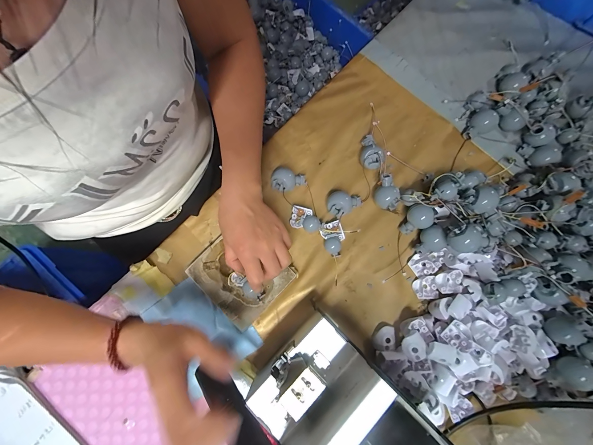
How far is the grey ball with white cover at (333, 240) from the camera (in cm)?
37.6
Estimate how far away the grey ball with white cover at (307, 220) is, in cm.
38.1
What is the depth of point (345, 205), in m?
0.367
